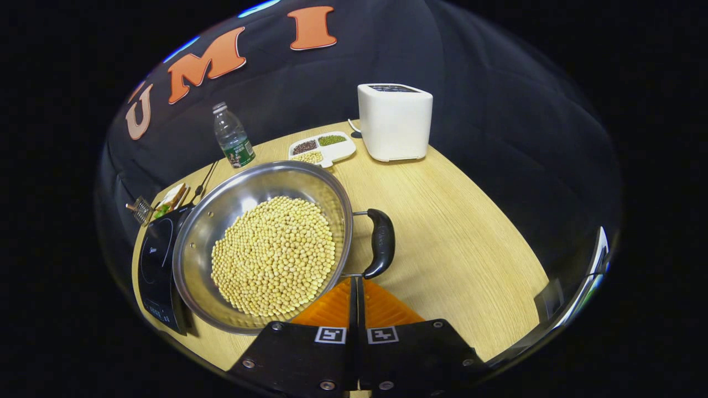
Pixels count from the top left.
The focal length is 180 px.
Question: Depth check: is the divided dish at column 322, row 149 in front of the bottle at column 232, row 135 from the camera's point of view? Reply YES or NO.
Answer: NO

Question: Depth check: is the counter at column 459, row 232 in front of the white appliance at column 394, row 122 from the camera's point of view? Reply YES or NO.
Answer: YES

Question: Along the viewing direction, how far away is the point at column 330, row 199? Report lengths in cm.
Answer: About 21.7 centimeters.

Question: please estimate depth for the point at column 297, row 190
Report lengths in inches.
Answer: Looks like 10.3 inches.

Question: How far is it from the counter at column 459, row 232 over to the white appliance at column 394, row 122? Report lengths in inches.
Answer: About 8.4 inches.

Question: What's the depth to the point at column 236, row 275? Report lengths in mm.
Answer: Around 179 millimeters.

